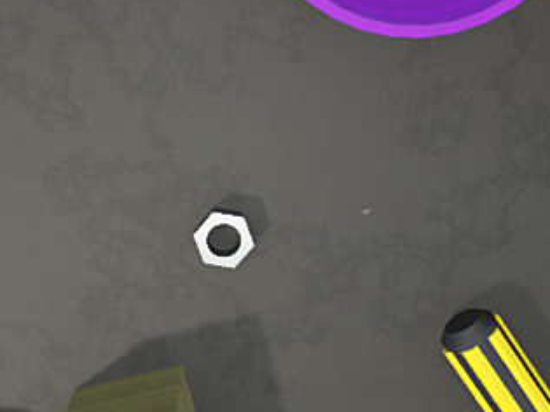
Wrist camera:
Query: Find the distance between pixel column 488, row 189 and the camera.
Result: 0.252 m
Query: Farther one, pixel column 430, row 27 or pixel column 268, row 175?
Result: Pixel column 268, row 175
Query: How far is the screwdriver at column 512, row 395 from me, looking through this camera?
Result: 0.247 m
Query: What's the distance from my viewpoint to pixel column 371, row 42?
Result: 0.239 m
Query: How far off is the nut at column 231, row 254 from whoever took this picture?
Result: 0.244 m
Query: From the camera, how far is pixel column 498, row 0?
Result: 0.215 m
